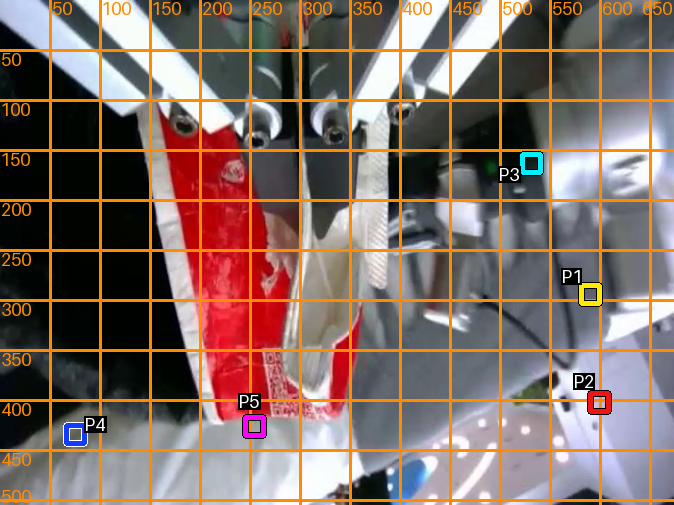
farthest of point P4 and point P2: point P2
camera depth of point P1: 52.7 cm
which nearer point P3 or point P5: point P3
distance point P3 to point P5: 46.9 cm
